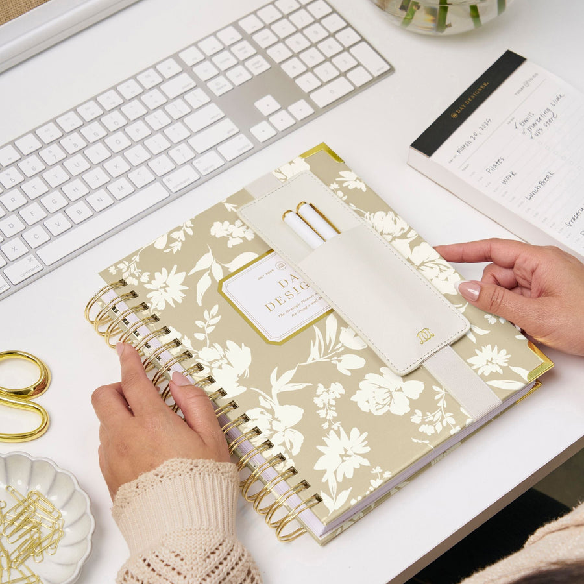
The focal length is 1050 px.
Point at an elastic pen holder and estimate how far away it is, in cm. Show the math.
Location: (361, 275)
Endpoints: (267, 193), (442, 347)
Size in pixels = √((442 − 267)² + (347 − 193)²) = 233 px
Physical size ≈ 16.0 cm
Distance = focal length × physical size / size in pixels = 1050 × 16.0 / 233 = 72.1 cm
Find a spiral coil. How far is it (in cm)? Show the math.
Location: (153, 357)
Endpoints: (100, 289), (305, 532)
Size in pixels = √((305 − 100)² + (532 − 289)²) = 318 px
Physical size ≈ 21.3 cm
Distance = focal length × physical size / size in pixels = 1050 × 21.3 / 318 = 70.3 cm
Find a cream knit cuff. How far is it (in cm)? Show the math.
Location: (176, 501)
Endpoints: (114, 520), (237, 483)
Size in pixels = √((237 − 114)² + (520 − 483)²) = 128 px
Physical size ≈ 8.1 cm
Distance = focal length × physical size / size in pixels = 1050 × 8.1 / 128 = 66.4 cm
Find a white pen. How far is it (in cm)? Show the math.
Location: (302, 229)
Endpoints: (284, 212), (321, 244)
Size in pixels = √((321 − 284)² + (244 − 212)²) = 49 px
Physical size ≈ 3.5 cm
Distance = focal length × physical size / size in pixels = 1050 × 3.5 / 49 = 75.0 cm
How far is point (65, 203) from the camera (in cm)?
77.5
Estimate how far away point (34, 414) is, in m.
0.725
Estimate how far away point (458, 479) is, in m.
0.696
